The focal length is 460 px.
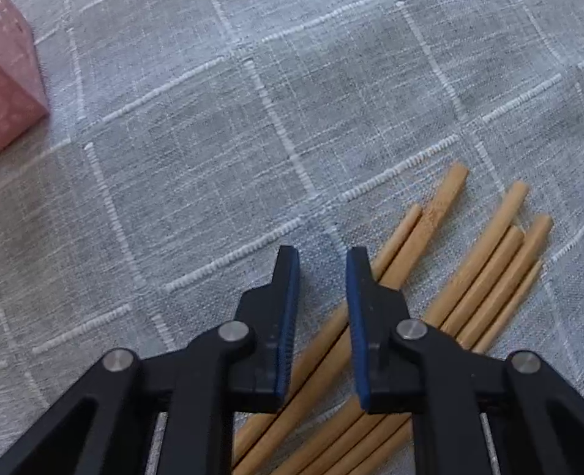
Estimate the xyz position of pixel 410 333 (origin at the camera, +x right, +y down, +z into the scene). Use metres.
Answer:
(0.023, 0.020, 0.072)

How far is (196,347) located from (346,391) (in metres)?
0.08

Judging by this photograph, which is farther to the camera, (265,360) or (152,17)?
(152,17)

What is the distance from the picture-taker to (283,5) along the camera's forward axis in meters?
0.14

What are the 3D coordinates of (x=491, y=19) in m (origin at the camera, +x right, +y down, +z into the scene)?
(0.096, -0.100, 0.141)

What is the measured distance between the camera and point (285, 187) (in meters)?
0.14

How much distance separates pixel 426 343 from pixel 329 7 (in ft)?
0.45

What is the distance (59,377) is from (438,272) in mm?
158

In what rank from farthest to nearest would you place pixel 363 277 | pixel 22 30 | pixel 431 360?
pixel 22 30 > pixel 363 277 > pixel 431 360

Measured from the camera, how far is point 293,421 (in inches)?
5.02

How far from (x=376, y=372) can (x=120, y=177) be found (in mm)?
114

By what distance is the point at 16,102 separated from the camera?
11.5 cm

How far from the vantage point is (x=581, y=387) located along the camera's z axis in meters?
0.14

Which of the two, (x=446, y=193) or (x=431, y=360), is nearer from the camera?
(x=431, y=360)

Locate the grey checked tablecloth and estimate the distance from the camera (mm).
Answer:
[280, 36], 138 mm

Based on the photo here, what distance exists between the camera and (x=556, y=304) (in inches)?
5.43

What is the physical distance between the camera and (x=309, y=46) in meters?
0.14

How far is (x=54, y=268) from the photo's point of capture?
13.0 centimetres
